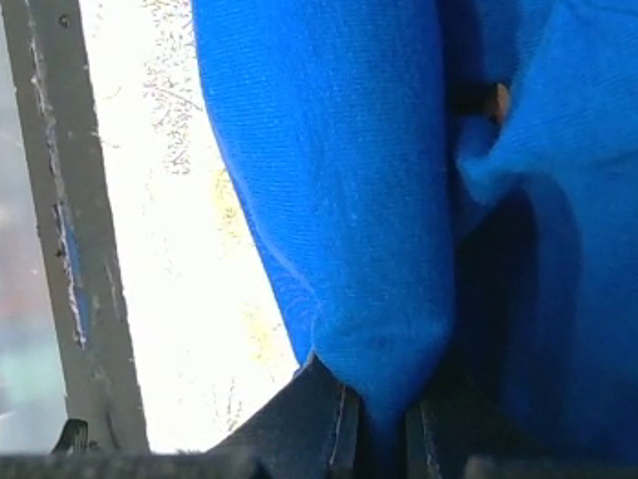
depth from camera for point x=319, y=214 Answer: approx. 101 mm
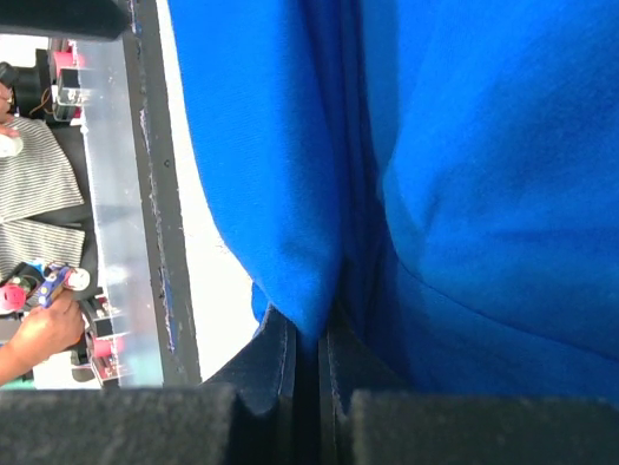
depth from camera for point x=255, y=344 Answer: approx. 101 mm
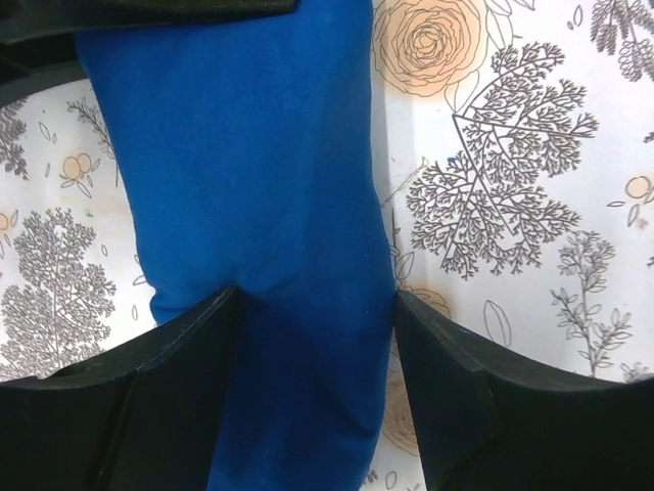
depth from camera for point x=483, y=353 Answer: approx. 86 mm
